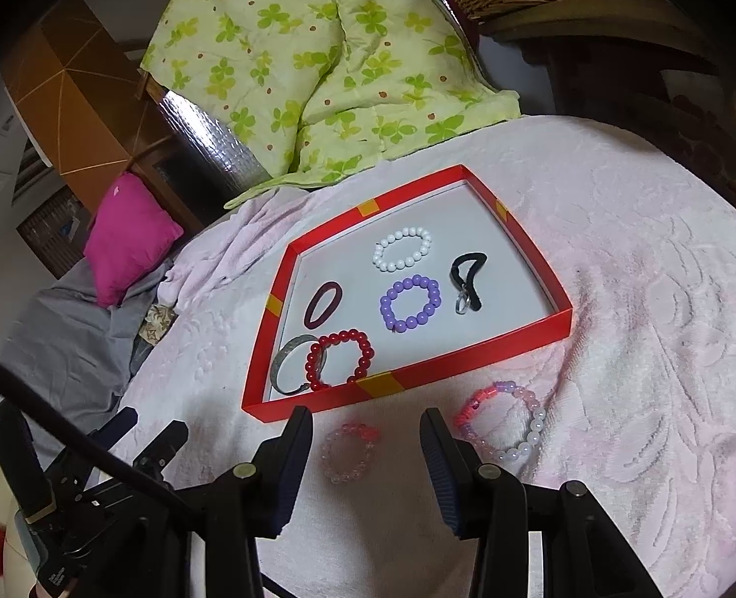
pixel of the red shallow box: <466, 364>
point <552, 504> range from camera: 5.8 cm.
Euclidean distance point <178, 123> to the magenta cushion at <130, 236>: 48.6 cm.
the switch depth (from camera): No switch visible.
